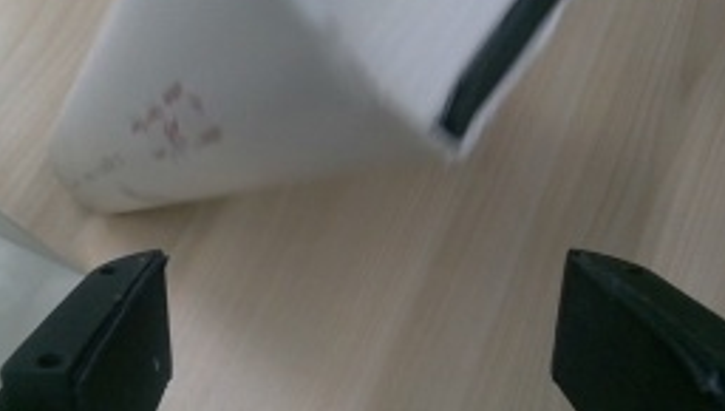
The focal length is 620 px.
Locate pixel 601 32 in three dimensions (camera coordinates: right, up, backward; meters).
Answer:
(0.107, 0.077, -0.296)

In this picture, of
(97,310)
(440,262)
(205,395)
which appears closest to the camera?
(97,310)

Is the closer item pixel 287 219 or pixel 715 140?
pixel 287 219

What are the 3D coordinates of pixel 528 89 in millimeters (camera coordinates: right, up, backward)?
(71, 50, -280)

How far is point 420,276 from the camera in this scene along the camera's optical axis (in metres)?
0.236

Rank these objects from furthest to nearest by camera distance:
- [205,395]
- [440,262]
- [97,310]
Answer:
1. [440,262]
2. [205,395]
3. [97,310]

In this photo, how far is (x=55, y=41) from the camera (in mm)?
283

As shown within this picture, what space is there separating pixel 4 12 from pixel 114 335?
0.282 m

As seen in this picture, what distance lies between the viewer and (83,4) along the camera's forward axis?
29.4cm

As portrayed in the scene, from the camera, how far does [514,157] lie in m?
0.263

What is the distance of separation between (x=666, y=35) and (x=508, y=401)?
0.610ft

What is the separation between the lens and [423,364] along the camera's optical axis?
0.220 meters

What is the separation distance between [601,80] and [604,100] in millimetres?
11

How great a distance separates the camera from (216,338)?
22.1cm

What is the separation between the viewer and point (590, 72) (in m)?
0.285

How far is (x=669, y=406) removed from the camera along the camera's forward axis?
76 mm

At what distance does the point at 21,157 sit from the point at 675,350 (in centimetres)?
25.9

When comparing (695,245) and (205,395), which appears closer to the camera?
(205,395)

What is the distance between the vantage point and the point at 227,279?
0.761 feet

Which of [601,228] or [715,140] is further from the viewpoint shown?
[715,140]

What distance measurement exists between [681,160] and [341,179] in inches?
5.46

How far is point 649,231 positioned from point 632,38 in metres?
0.097

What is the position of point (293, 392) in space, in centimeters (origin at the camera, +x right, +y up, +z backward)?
(-2.5, -6.6, -21.3)
